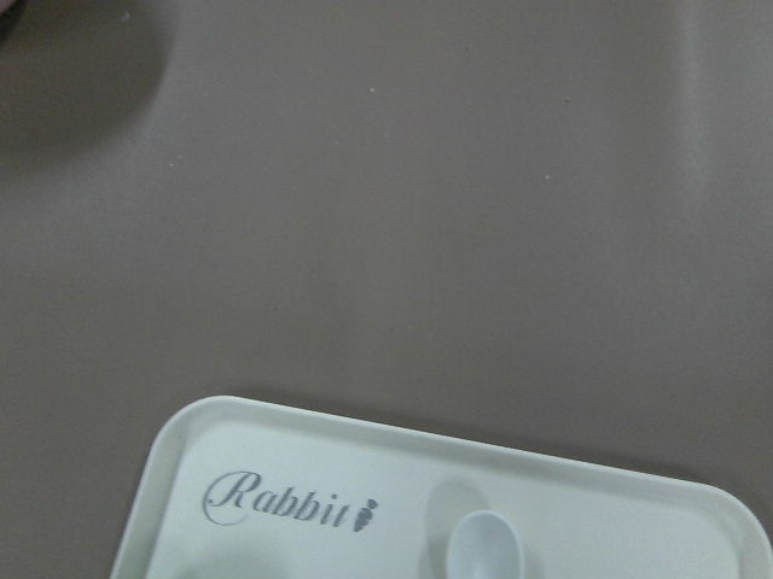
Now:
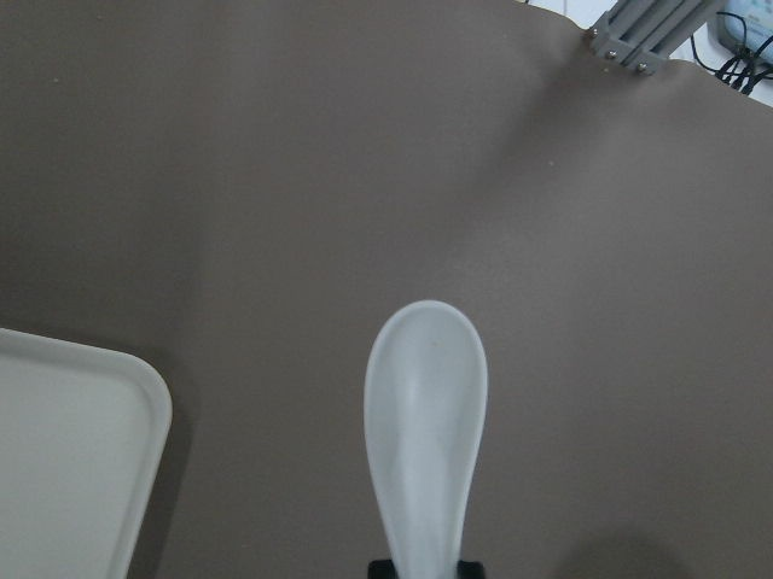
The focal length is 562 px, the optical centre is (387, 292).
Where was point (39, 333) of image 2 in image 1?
[605, 459]
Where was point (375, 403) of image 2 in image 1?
out of view
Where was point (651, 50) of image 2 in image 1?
out of view
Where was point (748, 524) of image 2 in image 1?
out of view
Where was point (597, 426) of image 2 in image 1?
out of view
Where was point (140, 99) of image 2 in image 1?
[635, 184]
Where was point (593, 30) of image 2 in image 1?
out of view
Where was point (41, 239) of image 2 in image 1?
[581, 355]
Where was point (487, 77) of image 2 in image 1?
out of view
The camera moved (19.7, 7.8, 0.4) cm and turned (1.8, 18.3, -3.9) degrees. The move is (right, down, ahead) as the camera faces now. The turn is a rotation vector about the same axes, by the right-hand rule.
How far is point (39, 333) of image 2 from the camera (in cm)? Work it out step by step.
Same point in image 1: (605, 459)
Lens distortion: small
Corrected for the turn = (605, 459) rotated by (-1.8, -18.3, 3.9) degrees = (405, 475)
Parallax in x = 405 - 39 = 366 px
Pixels from centre = 405 - 387 = 18 px
Depth = (focal length · move right - pixels from centre · move ahead) / parallax = (562 · 19.7 - 18 · 0.4) / 366 = (11071.4 - 7.2) / 366 = 11064.2 / 366 = 30.2 cm
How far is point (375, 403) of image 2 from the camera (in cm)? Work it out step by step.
Same point in image 1: out of view, so can't triangulate
Depth by eye ≈ 18.3 cm
